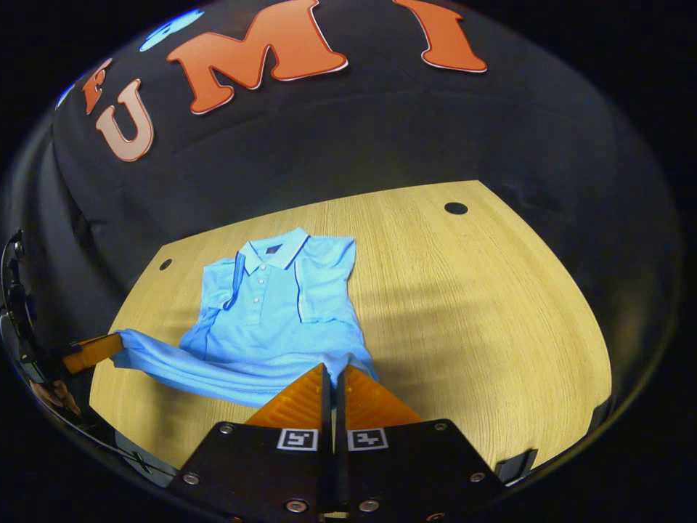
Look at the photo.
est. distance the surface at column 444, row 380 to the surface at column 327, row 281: 24.1 cm
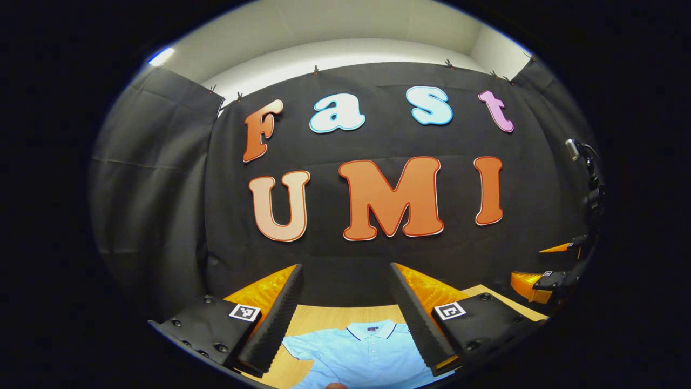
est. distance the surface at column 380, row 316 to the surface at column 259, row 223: 69.7 cm
